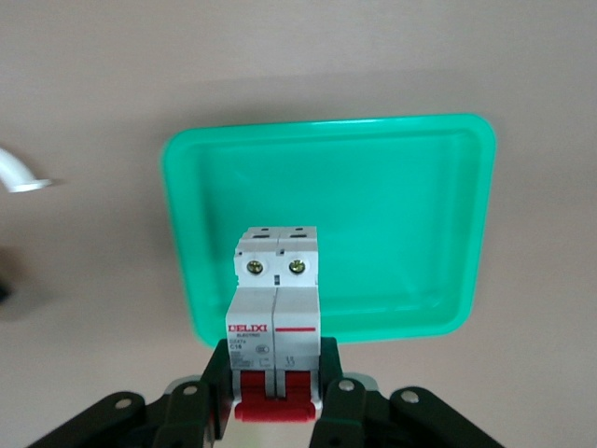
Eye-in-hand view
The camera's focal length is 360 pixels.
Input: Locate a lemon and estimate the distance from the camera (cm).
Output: I can't find the lemon in this picture.
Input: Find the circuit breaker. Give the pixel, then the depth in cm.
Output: x=275, y=317, 13.4 centimetres
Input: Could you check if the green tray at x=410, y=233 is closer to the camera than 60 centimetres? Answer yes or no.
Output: Yes
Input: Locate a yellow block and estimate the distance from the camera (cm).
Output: I can't spot any yellow block.
